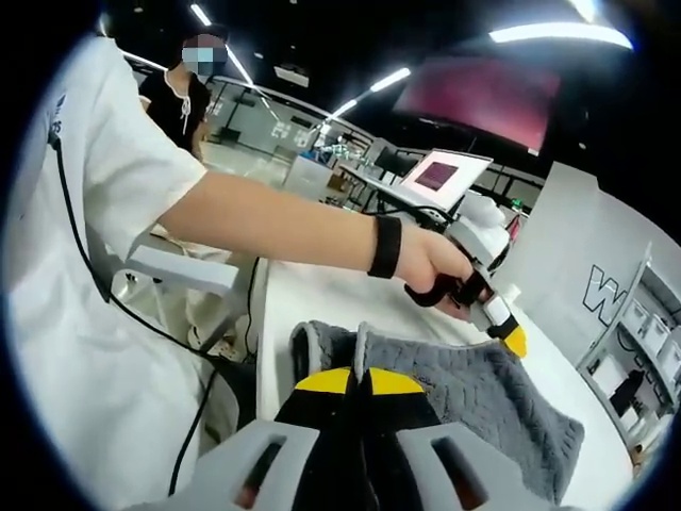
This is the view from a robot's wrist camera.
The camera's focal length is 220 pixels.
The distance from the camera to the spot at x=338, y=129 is 534.2 cm.
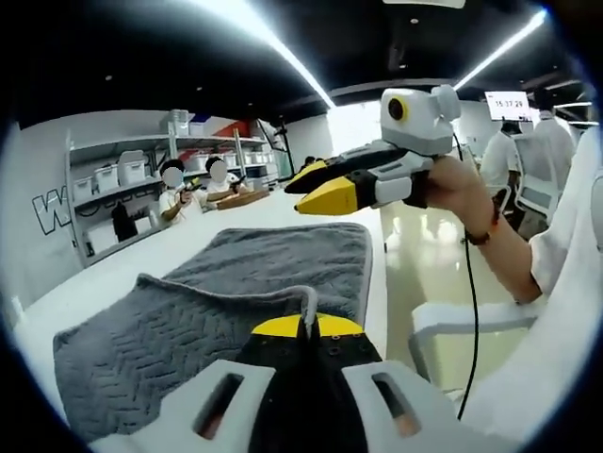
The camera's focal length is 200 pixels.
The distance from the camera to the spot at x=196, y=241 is 51.3 cm.
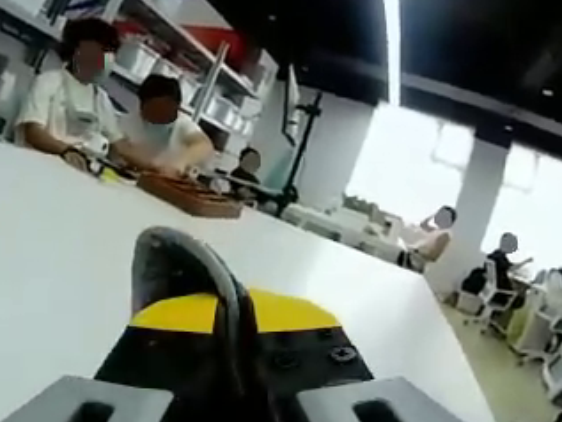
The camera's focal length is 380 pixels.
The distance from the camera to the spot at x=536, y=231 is 498.6 cm.
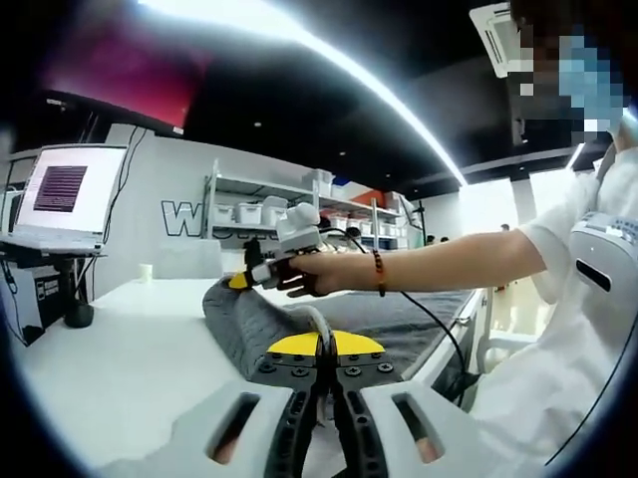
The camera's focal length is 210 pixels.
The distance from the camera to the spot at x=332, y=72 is 177.2 cm.
